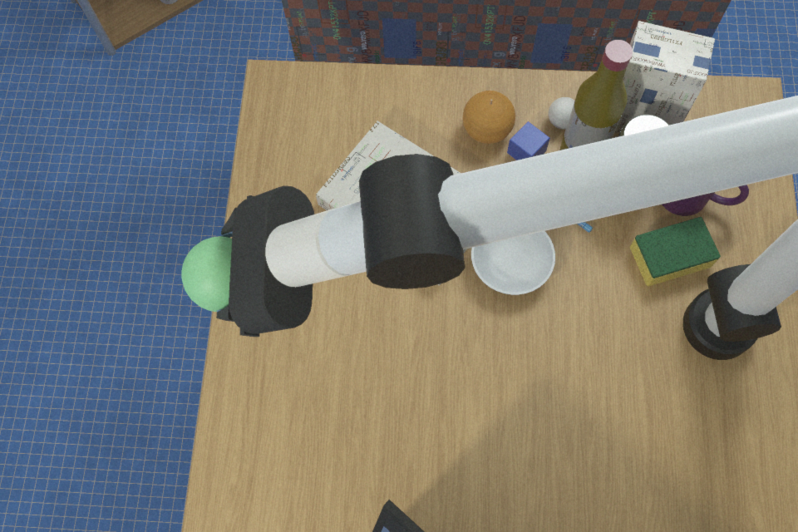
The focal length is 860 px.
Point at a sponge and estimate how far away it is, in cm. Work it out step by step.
Pixel: (674, 251)
Endpoints: (637, 262), (712, 239)
Size in pixels = sqrt((712 - 637)^2 + (262 - 239)^2) = 78 px
Actual size ≈ 9.7 cm
Depth = focal length * actual size / size in pixels = 860 * 9.7 / 78 = 106.9 cm
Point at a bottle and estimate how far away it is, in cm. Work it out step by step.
Pixel: (599, 100)
Endpoints: (577, 90), (625, 105)
Size in pixels = sqrt((625 - 577)^2 + (105 - 90)^2) = 50 px
Actual size ≈ 5.9 cm
Depth = focal length * actual size / size in pixels = 860 * 5.9 / 50 = 101.5 cm
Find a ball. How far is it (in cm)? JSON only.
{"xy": [560, 111], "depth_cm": 114.6}
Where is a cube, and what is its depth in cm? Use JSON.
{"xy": [528, 143], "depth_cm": 113.2}
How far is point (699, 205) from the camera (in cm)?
110.4
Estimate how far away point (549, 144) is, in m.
1.173
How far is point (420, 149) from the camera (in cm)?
113.9
